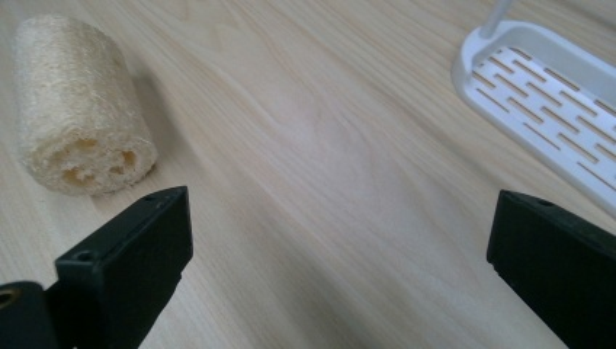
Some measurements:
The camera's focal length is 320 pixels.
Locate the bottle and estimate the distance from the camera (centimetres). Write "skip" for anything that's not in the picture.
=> skip
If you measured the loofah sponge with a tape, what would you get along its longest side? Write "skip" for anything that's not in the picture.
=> Roughly 8.6 centimeters.
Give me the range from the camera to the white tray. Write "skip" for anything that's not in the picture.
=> Roughly 18.5 centimeters.
